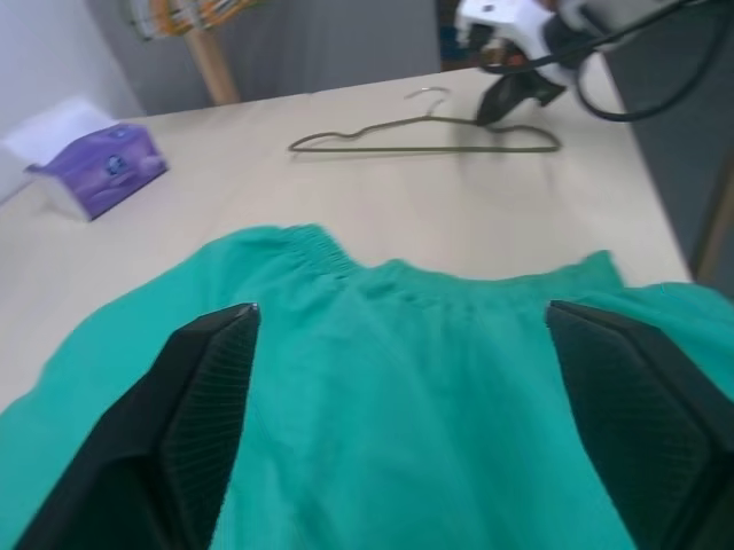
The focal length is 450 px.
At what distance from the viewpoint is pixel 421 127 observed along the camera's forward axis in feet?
1.635

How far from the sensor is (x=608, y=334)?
7.9 cm

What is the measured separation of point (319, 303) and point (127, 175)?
39.0 centimetres

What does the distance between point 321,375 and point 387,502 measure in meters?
0.076

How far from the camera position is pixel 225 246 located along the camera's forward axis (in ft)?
1.033

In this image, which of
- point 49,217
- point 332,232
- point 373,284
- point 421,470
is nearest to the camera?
point 421,470

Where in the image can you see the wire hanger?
[426,141]

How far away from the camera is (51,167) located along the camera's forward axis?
489 mm

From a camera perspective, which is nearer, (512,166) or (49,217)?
(512,166)

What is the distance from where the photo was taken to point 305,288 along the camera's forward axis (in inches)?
11.57

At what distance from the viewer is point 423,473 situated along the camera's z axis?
0.633 feet

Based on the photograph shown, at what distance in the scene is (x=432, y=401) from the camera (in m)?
0.211

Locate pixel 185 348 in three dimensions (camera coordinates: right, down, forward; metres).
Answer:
(-0.030, 0.012, 0.074)

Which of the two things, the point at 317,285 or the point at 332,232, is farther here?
the point at 332,232

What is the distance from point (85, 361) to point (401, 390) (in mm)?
211

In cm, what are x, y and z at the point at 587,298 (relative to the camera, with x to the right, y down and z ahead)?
(12.0, 1.1, 24.5)

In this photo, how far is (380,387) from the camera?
22.4cm

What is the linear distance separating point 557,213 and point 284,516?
0.910 feet
